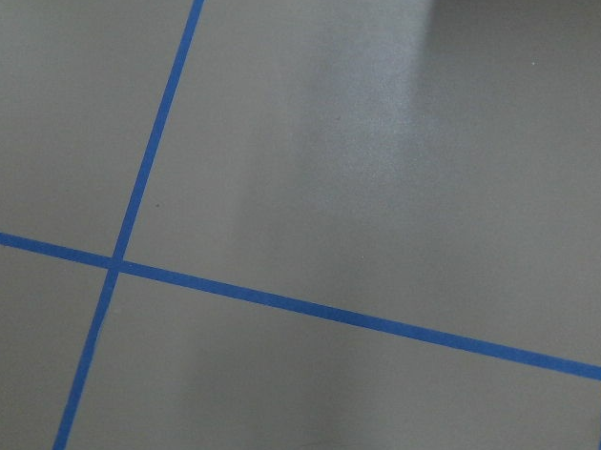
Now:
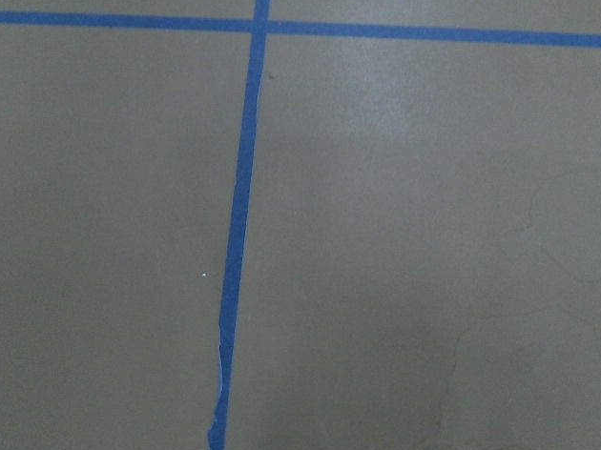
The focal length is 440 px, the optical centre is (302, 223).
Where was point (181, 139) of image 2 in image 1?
[37, 355]
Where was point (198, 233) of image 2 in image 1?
[34, 436]
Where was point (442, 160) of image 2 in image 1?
[226, 411]
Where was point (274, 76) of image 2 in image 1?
[116, 313]
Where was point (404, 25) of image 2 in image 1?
[227, 284]
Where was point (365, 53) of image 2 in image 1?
[190, 305]
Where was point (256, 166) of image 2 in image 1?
[86, 388]
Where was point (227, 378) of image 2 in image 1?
out of view
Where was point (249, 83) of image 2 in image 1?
[96, 316]
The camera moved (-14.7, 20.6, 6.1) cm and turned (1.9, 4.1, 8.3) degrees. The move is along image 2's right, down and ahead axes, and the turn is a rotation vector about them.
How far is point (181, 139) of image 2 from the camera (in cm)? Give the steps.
Match in image 1: (37, 355)
Lens distortion: small
With the camera's turn undone = (37, 355) rotated by (-1.9, -4.1, -8.3) degrees = (13, 419)
Shift in y = 419 − 139 = 280 px
Pixels from centre = 419 − 223 = 196 px
Depth = (focal length × move down − pixels from centre × move ahead) ÷ shift = (440 × 20.6 − 196 × 6.1) ÷ 280 = (9064 − 1195.6) ÷ 280 = 7868.4 ÷ 280 = 28.1 cm
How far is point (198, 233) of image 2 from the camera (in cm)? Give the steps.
Match in image 1: (34, 436)
Lens distortion: small
With the camera's turn undone = (34, 436) rotated by (-1.9, -4.1, -8.3) degrees = (21, 506)
Shift in y = 506 − 233 = 273 px
Pixels from centre = 506 − 223 = 283 px
Depth = (focal length × move down − pixels from centre × move ahead) ÷ shift = (440 × 20.6 − 283 × 6.1) ÷ 273 = (9064 − 1726.3) ÷ 273 = 7337.7 ÷ 273 = 26.9 cm
